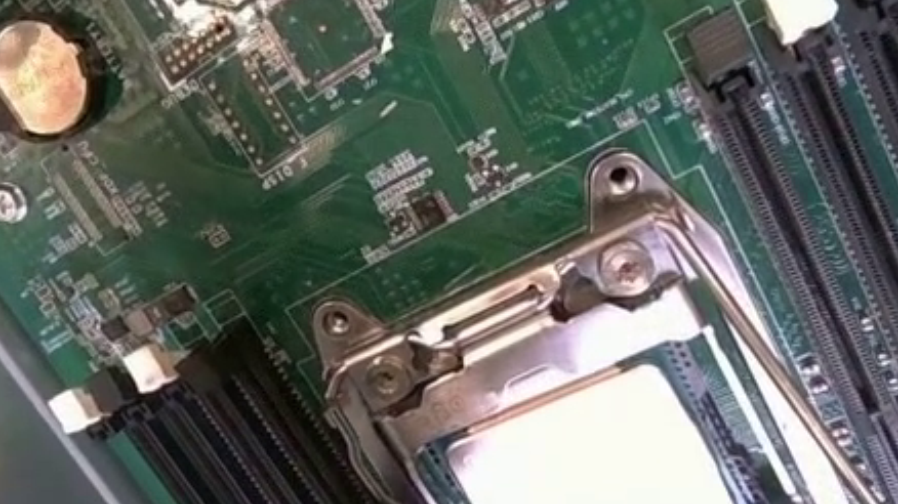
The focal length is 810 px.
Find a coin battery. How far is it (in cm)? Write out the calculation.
Pixel: (44, 74)
Edge pixels: (10, 25), (74, 128)
Span in pixels = √((74 - 10)² + (128 - 25)²) = 121 px
True span ≈ 2.0 cm
Distance from the camera = focal length × true span / span in pixels = 810 × 2.0 / 121 = 13.4 cm
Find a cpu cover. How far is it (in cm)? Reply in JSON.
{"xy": [497, 334], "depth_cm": 14.0}
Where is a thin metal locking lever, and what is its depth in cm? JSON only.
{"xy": [825, 449], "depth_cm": 13.7}
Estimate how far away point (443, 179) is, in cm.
13.8
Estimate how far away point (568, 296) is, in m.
0.14
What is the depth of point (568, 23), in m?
0.12
